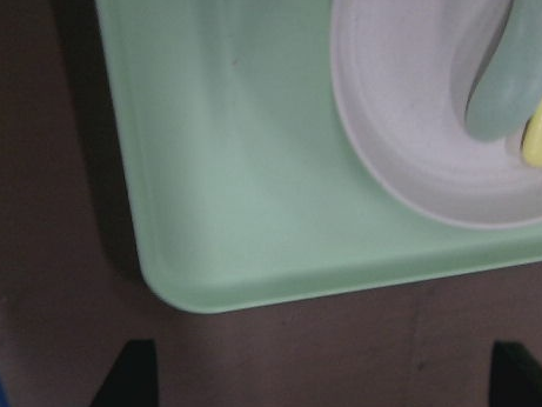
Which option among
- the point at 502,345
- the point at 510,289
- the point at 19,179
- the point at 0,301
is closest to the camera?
the point at 502,345

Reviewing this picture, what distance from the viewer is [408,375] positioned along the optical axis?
1.066 ft

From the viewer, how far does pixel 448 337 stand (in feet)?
1.046

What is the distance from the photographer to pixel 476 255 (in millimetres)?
289

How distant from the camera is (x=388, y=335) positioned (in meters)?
0.309

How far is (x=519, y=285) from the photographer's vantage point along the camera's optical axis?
1.027 ft

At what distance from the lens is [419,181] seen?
0.253 metres

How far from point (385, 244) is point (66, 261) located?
6.08 inches

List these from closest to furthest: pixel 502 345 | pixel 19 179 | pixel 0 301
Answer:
1. pixel 502 345
2. pixel 19 179
3. pixel 0 301

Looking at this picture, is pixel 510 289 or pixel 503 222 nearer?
pixel 503 222

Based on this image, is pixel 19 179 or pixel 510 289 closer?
pixel 19 179

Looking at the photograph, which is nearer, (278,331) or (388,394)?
(278,331)

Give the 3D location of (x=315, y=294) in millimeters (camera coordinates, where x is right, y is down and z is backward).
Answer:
(22, 44, -268)

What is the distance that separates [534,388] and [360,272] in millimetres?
155

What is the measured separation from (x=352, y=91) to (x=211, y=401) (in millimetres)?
186

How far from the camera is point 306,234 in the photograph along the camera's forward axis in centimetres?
26.8

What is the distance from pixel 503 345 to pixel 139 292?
171mm

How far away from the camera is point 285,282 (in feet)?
0.887

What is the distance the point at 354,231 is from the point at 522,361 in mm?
143

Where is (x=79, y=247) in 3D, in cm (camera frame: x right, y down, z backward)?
(-8.6, 2.0, -24.5)

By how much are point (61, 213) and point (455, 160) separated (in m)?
0.180

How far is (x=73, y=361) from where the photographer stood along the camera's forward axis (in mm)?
272

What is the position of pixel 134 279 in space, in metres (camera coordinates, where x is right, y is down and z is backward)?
(-0.064, 0.036, -0.258)
